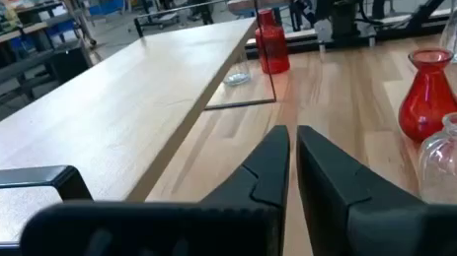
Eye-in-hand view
The red vase at (431, 101) — how far ahead of the fingertips along the approach axis? Roughly is fine. Use a full sentence.
Measured along the approach axis, the fingertips are short of the red vase at (431, 101) by 215 mm.

how far sideways is the red vase at (431, 101) from the tool tip
Roughly is fine. Use a full sentence.
The side-to-side move that centers the gripper on the red vase at (431, 101) is 165 mm to the right.

